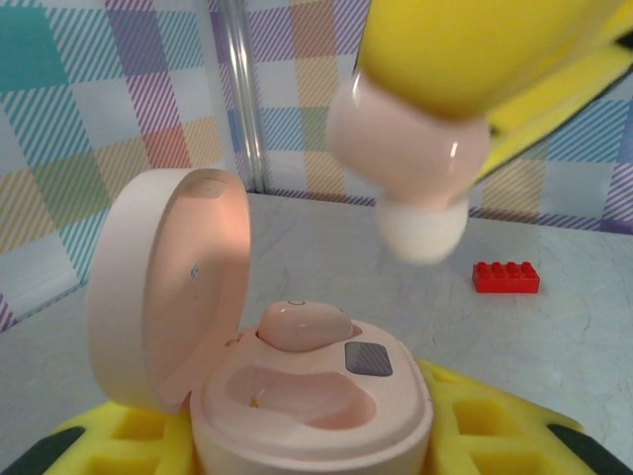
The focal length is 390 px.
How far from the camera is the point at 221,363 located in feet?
0.223

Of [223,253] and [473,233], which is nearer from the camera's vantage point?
[223,253]

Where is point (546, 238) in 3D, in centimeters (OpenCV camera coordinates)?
(32.5, 0.0, 53.2)

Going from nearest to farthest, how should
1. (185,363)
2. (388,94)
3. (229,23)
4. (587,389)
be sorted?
(388,94), (185,363), (587,389), (229,23)

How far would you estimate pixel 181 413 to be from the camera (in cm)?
6.2

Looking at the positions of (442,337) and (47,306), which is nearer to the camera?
(442,337)

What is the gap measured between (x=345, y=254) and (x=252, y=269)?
0.131 metres

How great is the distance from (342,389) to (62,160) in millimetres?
582

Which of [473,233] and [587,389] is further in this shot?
[473,233]

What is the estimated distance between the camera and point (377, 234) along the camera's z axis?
0.597 metres

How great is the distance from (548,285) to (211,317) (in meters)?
0.461

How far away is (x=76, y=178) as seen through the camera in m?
0.535

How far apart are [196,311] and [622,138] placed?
2.238ft

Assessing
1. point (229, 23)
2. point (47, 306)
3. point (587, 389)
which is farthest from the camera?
point (229, 23)

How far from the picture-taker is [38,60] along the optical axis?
47.7cm

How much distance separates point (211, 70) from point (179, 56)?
0.078 meters

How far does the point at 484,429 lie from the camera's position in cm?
6.6

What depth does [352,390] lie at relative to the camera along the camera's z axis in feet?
0.198

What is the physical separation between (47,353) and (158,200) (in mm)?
462

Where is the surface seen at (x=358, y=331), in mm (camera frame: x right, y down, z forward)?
(10, 20, 83)

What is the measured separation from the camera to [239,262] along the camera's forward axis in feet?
0.305

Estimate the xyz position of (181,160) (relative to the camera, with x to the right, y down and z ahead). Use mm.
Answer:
(-233, -140, 698)

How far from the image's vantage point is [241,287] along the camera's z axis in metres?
0.096
